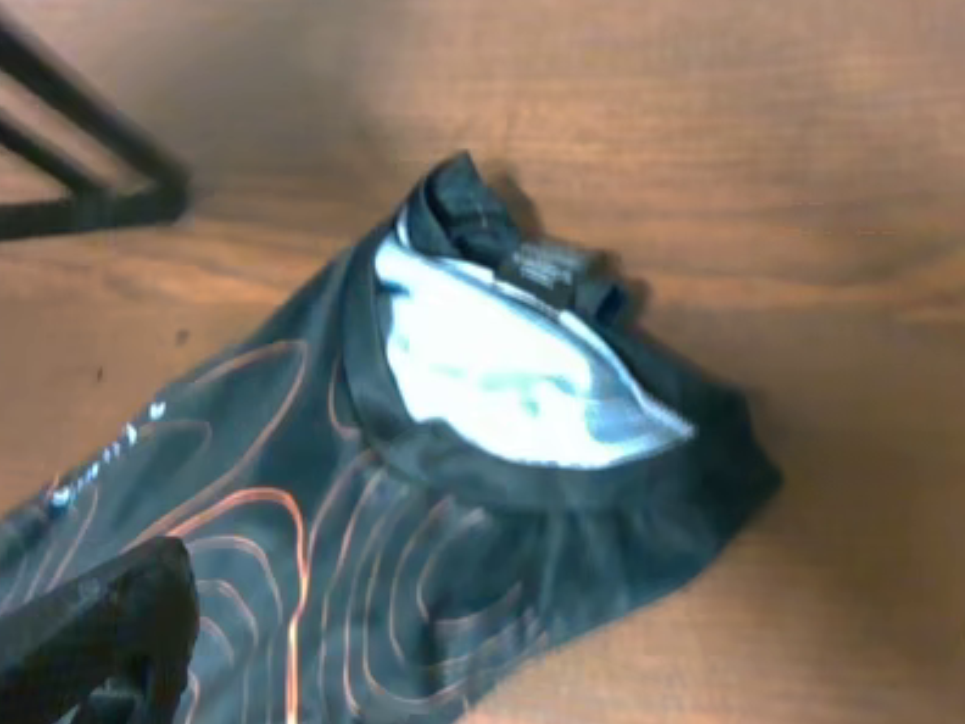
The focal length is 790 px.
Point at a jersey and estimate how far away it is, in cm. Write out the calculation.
Position in the image: (415, 549)
Opposite edges: (219, 354), (481, 694)
Size in the image = √((481 - 219)² + (694 - 354)²) = 429 px
Real size ≈ 15.7 cm
Depth = focal length × real size / size in the image = 790 × 15.7 / 429 = 28.9 cm
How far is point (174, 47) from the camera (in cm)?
42.6
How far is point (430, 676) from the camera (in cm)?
26.3
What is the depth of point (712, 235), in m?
0.34
